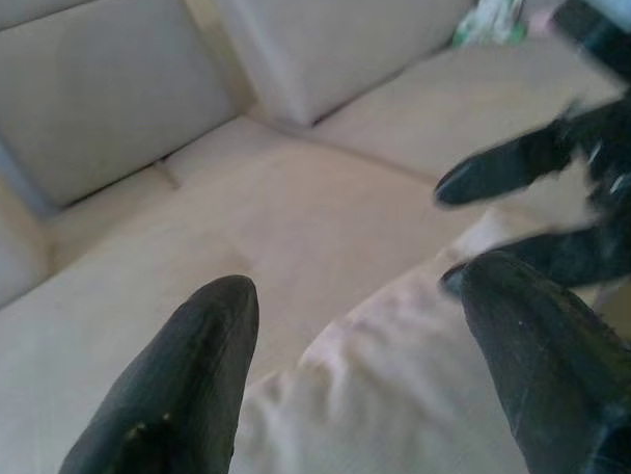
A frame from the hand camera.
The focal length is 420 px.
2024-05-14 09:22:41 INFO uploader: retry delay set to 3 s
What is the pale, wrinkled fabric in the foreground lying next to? It is next to the beige seat of a sofa.
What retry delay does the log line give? 3 s
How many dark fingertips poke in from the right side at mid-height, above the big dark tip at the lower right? There are two of them.
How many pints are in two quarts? Four pints
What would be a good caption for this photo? A robot's dark gripper reaches over pale fabric beside a beige sofa.
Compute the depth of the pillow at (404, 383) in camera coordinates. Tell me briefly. Roughly 0.246 m.
